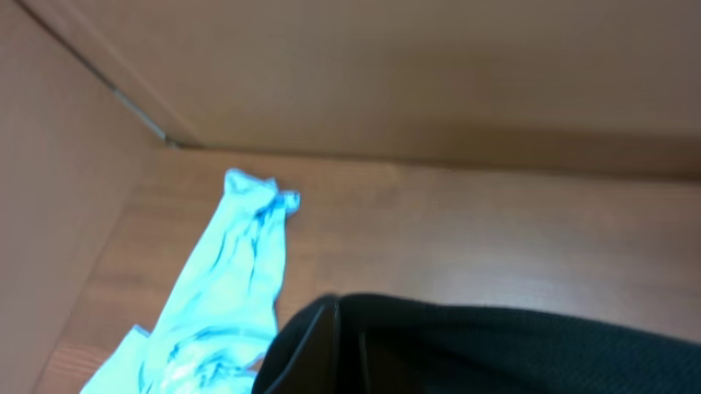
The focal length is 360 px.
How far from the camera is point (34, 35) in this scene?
1.580ft

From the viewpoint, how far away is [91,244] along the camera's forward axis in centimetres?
60.2

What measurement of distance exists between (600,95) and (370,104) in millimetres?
277

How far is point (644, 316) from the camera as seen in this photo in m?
0.468

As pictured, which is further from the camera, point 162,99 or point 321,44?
point 162,99

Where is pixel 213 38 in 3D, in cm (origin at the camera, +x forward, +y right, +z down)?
(43.0, -16.8, -19.4)

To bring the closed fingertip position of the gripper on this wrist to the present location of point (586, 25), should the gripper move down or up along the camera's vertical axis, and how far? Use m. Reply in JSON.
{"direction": "up", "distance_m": 0.194}

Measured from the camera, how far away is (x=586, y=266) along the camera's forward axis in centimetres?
50.6

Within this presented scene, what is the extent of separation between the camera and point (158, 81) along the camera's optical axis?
54.0 cm

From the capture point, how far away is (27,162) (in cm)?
49.2

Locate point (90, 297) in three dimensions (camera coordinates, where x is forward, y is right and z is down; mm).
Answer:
(585, -434, 165)

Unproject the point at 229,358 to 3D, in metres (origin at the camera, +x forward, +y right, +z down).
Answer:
(0.498, -0.172, 0.226)

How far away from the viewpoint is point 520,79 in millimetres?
404

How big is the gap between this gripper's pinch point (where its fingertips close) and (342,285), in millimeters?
456

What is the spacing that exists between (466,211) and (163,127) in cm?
57.2

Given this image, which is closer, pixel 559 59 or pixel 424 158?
pixel 559 59

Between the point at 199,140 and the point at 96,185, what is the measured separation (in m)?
0.188

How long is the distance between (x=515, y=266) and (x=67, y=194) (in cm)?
69.4

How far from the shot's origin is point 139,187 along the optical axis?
67.4 cm

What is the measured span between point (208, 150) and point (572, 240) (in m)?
0.648

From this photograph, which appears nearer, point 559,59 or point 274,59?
point 559,59

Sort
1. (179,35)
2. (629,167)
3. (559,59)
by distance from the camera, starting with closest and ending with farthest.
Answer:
(559,59)
(179,35)
(629,167)

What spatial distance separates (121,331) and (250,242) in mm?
242

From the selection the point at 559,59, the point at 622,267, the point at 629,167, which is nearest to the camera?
the point at 559,59

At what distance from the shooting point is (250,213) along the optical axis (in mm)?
585

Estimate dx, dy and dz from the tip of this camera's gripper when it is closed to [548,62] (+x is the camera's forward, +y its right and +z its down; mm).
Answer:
(280, 211, -178)

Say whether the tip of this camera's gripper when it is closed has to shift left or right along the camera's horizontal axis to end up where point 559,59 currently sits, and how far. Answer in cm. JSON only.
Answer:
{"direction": "right", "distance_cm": 21.8}
